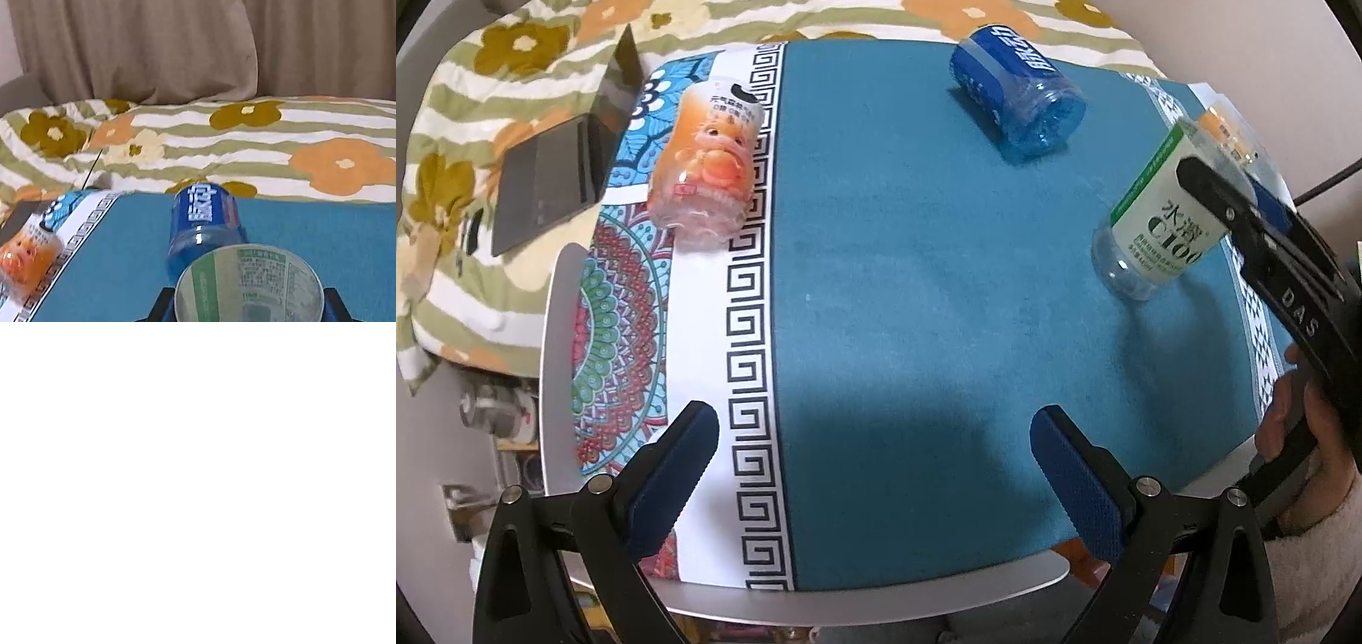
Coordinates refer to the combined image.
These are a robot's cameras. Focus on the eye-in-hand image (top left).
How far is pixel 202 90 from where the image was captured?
4.646 ft

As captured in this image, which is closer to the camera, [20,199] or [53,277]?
[53,277]

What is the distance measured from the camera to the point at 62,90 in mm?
1573

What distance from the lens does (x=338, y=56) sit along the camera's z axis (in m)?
1.206

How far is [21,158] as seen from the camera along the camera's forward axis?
40.85 inches

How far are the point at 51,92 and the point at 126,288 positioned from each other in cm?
165.4

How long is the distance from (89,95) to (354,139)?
1.366 metres

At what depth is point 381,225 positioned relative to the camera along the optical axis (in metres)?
0.257

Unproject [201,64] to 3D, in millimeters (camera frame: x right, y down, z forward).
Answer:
(3, -457, 1351)

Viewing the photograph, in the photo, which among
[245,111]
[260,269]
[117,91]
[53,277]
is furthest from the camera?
[117,91]

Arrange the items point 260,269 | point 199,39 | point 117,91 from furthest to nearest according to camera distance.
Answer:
point 117,91 → point 199,39 → point 260,269

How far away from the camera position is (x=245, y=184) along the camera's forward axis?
711 millimetres

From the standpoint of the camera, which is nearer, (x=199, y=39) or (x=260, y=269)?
(x=260, y=269)

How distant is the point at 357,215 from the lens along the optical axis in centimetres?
27.8

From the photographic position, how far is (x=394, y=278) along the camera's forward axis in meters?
0.196

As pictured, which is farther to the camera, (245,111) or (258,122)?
(245,111)

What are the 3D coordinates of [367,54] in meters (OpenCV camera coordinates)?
(0.749, -0.539, 1.157)

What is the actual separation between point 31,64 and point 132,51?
25.81 inches

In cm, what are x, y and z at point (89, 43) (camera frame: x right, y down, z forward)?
(-59.4, -65.1, 142.5)

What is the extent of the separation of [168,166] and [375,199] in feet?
1.917

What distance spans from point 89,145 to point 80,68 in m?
0.549

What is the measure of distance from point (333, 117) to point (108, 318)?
945 millimetres

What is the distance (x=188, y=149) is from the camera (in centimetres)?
95.6
